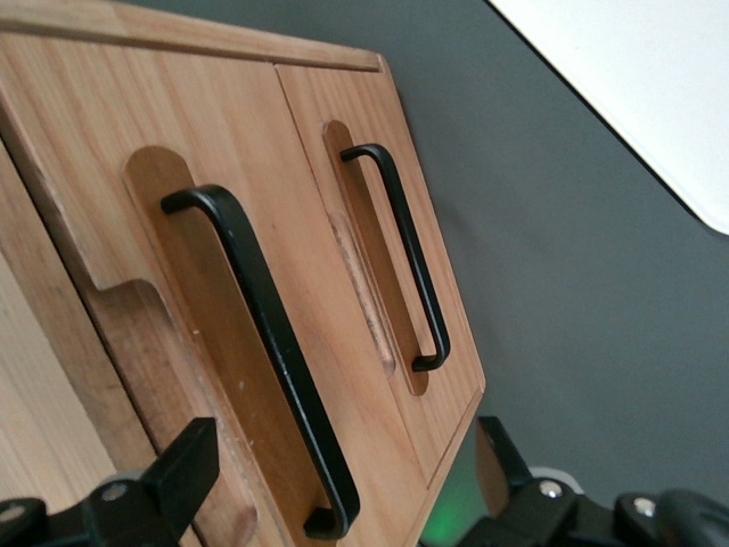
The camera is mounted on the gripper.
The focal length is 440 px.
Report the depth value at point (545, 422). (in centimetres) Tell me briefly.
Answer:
Roughly 43.9 cm from the viewpoint.
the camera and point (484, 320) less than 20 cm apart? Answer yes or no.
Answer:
No.
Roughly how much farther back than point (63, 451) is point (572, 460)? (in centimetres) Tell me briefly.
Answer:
Something like 27.8 cm.
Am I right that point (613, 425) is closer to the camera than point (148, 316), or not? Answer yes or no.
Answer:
No.
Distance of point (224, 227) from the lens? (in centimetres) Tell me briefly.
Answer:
It's roughly 16.2 cm from the lens.
